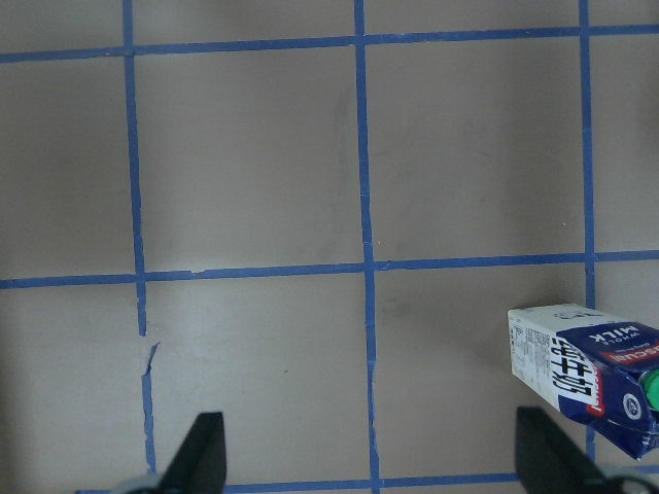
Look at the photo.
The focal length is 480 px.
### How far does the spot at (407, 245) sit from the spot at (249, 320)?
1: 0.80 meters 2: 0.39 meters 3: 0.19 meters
3

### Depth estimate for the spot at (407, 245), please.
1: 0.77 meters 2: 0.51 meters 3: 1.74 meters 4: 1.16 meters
2

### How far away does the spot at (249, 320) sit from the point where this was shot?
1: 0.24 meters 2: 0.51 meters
2

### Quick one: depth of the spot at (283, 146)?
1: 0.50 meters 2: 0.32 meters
1

